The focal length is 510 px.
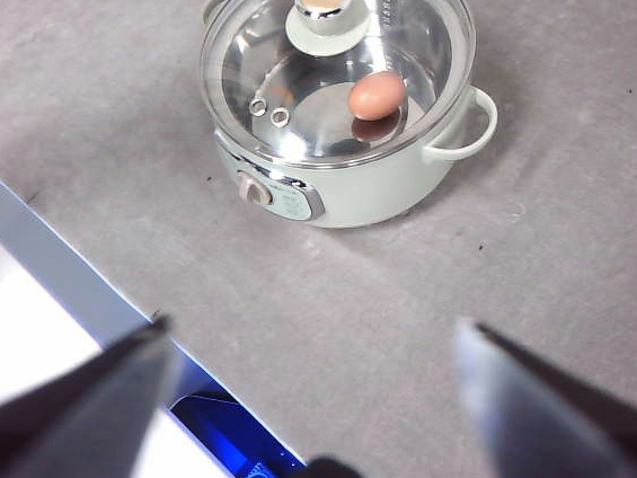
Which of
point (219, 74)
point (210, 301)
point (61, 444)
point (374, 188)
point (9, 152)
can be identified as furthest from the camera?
point (9, 152)

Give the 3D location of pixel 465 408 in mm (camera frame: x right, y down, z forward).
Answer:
(126, 146, 443)

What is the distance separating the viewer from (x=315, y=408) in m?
0.46

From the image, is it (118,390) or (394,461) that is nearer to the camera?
(118,390)

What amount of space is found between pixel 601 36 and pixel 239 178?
0.44 m

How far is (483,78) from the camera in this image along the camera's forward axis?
569 mm

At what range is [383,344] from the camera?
473mm

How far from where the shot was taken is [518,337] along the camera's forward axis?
1.503 ft

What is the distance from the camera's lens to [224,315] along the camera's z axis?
0.50 meters

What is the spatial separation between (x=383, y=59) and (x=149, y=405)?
0.47 meters

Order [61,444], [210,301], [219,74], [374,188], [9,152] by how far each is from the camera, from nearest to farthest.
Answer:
[61,444]
[374,188]
[219,74]
[210,301]
[9,152]

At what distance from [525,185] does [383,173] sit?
18.5 cm

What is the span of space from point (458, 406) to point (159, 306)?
30.1cm

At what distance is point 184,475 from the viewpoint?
0.45m

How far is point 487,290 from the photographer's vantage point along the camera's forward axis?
0.48 meters

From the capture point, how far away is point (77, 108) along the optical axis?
633mm

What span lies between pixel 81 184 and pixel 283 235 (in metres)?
0.25

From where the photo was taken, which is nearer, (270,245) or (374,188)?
(374,188)

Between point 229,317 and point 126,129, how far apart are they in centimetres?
27.6

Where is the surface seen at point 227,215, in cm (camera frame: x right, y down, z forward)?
(-9.9, -2.5, 54.7)

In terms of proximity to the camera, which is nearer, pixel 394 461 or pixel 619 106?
pixel 394 461

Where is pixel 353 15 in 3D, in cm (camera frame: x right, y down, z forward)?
(2.7, -17.4, 39.4)

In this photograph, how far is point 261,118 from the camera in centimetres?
46.0
